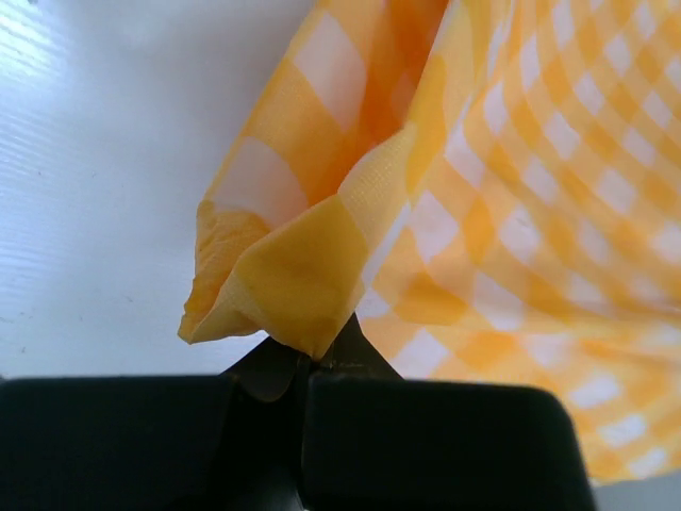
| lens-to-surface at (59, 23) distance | 7.6 inches. |
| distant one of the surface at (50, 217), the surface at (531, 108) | The surface at (531, 108). |
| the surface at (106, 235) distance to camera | 9.6 inches. |
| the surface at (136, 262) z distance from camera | 10.2 inches. |
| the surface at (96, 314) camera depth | 10.3 inches. |
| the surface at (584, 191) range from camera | 13.0 inches. |
